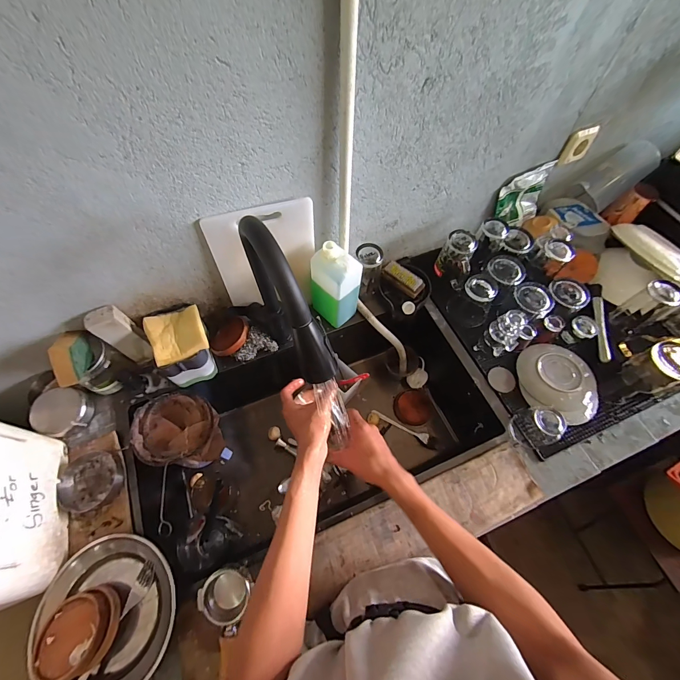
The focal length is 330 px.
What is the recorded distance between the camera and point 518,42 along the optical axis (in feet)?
1.668

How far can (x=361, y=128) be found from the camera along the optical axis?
1.699ft

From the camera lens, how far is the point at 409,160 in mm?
617

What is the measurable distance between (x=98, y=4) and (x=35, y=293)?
42.9 centimetres

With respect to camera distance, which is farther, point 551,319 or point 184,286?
point 551,319

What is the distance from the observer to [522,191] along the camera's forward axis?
2.781 feet

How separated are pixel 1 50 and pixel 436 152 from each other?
1.999 ft

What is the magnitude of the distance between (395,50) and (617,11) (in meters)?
0.411

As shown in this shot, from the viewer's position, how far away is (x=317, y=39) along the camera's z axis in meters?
0.394

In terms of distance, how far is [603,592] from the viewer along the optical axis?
138.8 cm

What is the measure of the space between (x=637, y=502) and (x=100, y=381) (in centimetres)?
163.0

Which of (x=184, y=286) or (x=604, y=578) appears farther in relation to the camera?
(x=604, y=578)

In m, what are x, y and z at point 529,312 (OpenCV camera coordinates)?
(0.415, -0.061, 0.734)

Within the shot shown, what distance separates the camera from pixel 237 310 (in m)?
0.715

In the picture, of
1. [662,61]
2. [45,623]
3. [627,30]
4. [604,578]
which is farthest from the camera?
[604,578]

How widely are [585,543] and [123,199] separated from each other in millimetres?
1947

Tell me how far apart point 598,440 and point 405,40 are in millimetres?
801

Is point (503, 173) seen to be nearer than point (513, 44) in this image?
No

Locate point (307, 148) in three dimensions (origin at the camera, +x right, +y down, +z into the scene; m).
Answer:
(-0.051, -0.302, 0.511)

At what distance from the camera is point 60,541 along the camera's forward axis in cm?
55.6

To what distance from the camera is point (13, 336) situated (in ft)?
1.895

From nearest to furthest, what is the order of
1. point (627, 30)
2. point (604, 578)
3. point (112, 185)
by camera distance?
point (112, 185)
point (627, 30)
point (604, 578)

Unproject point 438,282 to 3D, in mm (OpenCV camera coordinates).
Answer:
(249, -146, 836)
